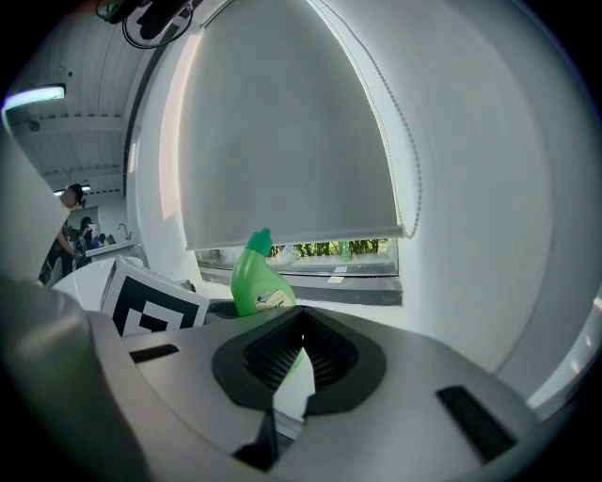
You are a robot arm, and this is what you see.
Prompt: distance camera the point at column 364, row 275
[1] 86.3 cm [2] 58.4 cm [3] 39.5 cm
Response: 3

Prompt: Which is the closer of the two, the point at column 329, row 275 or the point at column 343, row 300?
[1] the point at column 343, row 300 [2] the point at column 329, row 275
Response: 1

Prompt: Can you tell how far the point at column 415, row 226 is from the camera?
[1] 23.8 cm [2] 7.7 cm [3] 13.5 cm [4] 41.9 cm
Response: 3

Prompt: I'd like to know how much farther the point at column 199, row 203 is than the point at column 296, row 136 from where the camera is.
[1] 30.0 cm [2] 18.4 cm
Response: 2

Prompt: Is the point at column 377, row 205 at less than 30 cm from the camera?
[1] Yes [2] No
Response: 1

